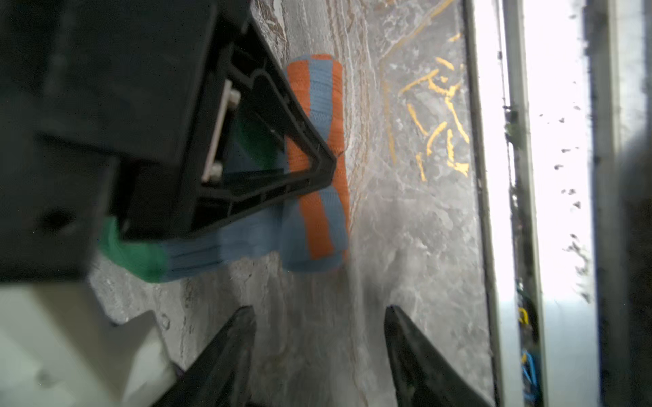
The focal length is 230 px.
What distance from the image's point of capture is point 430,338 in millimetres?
131

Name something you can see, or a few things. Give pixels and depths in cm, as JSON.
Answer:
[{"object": "light blue sock", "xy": [320, 225], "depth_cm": 11.5}]

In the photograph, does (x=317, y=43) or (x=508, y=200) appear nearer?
(x=508, y=200)

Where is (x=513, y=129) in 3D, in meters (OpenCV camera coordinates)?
(0.090, -0.027, 0.107)

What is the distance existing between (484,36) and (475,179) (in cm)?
6.3

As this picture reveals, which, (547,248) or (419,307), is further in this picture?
(419,307)

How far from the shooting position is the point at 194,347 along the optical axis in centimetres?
19.7

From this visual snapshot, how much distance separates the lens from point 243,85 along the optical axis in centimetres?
7.4

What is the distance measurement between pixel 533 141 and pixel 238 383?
0.493 ft

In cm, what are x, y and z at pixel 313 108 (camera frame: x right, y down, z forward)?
(-0.4, -3.9, 11.2)

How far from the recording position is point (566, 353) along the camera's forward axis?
0.358 ft

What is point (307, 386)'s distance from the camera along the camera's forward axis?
0.162 metres

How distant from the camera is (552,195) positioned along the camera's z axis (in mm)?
104

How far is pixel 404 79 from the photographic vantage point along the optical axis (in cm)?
12.0

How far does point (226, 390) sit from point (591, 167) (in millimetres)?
160

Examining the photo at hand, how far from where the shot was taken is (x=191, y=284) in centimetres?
18.9

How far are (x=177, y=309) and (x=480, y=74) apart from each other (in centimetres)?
26.5

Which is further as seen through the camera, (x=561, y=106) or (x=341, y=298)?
(x=341, y=298)
